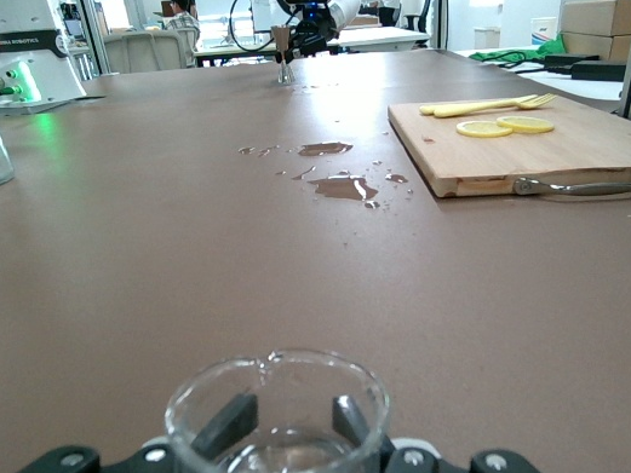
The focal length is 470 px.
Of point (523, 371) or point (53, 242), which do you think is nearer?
point (523, 371)

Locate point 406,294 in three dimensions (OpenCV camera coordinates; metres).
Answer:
(0.049, 0.032, 0.253)

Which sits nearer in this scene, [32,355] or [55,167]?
[32,355]

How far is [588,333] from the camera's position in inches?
8.28

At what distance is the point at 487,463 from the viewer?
10.9 centimetres

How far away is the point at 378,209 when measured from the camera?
0.364m

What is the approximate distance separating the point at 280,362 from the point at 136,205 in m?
0.284

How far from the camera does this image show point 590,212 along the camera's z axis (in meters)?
0.328

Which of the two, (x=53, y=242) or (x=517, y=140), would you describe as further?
(x=517, y=140)

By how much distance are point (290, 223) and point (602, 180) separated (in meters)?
0.248

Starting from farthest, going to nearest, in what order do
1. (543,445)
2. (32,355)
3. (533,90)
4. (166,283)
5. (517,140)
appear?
(533,90) → (517,140) → (166,283) → (32,355) → (543,445)

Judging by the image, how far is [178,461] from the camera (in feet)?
0.399

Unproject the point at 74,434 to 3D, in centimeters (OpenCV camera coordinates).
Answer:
(-9.3, 7.7, 18.2)

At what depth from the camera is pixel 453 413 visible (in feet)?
0.575

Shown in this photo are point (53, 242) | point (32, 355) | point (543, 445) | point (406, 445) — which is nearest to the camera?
point (406, 445)

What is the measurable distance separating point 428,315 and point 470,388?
0.053 meters

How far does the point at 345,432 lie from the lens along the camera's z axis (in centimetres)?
15.3

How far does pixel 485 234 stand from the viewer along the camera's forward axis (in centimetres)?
31.1

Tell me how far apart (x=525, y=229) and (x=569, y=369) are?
0.460 feet

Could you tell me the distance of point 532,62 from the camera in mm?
1130

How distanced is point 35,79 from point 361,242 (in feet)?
3.149

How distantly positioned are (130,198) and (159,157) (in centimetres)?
14.0

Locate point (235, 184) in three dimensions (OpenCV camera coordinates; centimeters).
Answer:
(-7.5, -4.9, 44.8)
